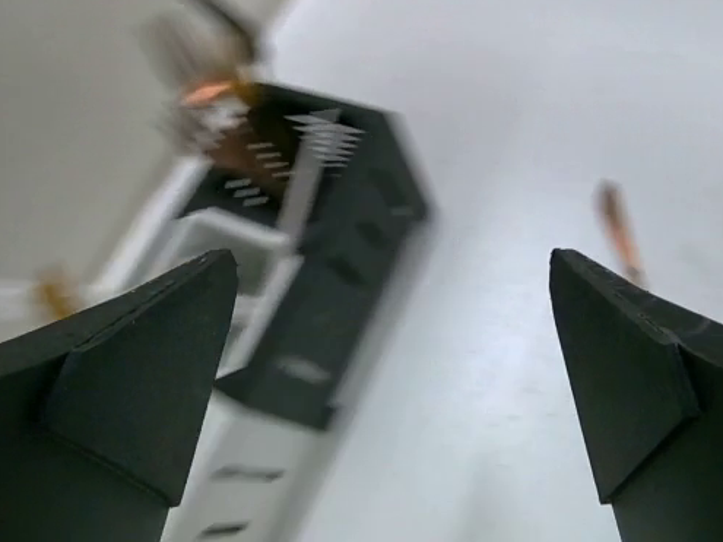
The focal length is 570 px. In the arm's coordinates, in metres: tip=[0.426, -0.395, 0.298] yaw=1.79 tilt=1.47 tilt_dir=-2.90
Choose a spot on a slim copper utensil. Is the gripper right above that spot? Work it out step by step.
Slim copper utensil: pixel (612, 206)
Going straight down, the gripper lands at: (503, 445)
Offset right in the picture ≈ 0.098 m
Offset up in the picture ≈ 0.159 m
Picture right, in the arm's axes = (cos(yaw), sin(yaw)) = (cos(1.79), sin(1.79)) = (-0.217, 0.976)
Picture up, in the arm's axes = (-sin(yaw), cos(yaw)) = (-0.976, -0.217)
Move = offset right × picture right + offset up × picture up = 0.098 × (-0.217, 0.976) + 0.159 × (-0.976, -0.217) = (-0.176, 0.061) m
Target = tip + move = (0.426, -0.395) + (-0.176, 0.061) = (0.250, -0.334) m
Distance to move = √((-0.176)² + 0.061²) = 0.186 m
Lined up (within 0.02 m)? 0.186 ≥ 0.02, so no
